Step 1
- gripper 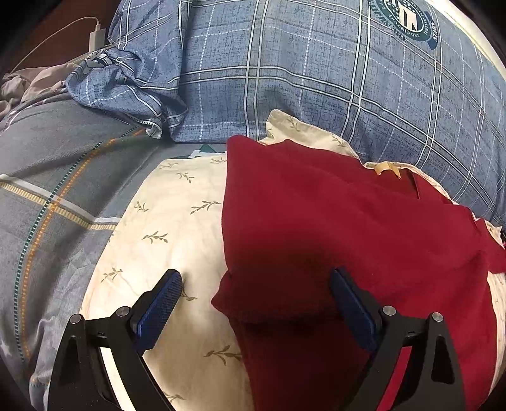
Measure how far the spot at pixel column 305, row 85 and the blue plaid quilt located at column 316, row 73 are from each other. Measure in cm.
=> About 2.7 cm
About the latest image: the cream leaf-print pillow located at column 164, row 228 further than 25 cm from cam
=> No
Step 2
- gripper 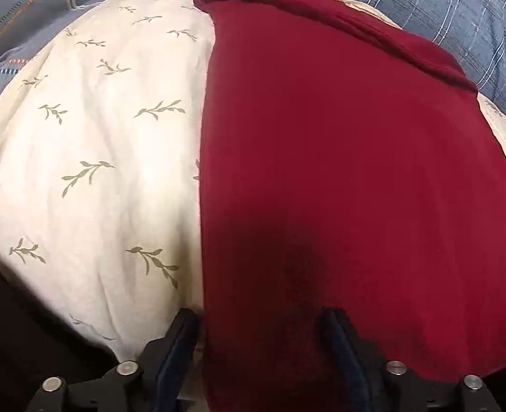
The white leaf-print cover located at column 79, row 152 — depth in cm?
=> About 14.8 cm
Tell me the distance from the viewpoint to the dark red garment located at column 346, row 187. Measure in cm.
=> About 15.5 cm
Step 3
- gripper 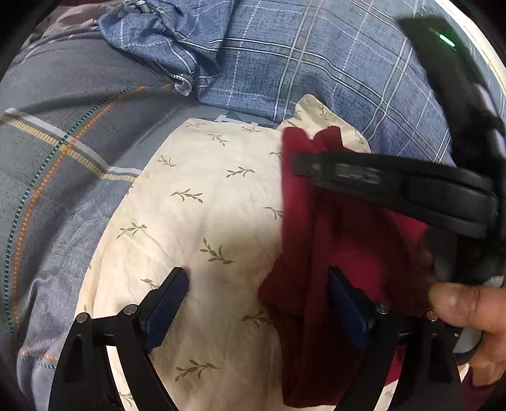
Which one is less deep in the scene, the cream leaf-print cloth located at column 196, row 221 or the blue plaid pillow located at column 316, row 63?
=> The cream leaf-print cloth
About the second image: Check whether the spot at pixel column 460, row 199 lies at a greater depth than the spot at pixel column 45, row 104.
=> Yes
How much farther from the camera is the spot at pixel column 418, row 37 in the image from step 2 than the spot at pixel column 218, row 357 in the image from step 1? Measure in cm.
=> 23.1 cm
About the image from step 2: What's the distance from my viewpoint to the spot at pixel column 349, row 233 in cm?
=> About 14.2 cm
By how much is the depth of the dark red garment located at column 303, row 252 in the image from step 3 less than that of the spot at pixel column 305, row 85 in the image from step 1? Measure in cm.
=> 9.5 cm
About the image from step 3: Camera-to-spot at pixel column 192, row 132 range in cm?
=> About 20.7 cm
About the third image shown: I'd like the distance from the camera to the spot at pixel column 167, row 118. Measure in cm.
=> About 22.6 cm
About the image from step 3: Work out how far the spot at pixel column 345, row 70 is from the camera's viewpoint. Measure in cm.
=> About 20.5 cm
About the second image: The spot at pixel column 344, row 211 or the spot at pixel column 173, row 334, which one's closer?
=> The spot at pixel column 173, row 334
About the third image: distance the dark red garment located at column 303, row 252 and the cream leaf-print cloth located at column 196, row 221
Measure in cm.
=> About 8.0 cm
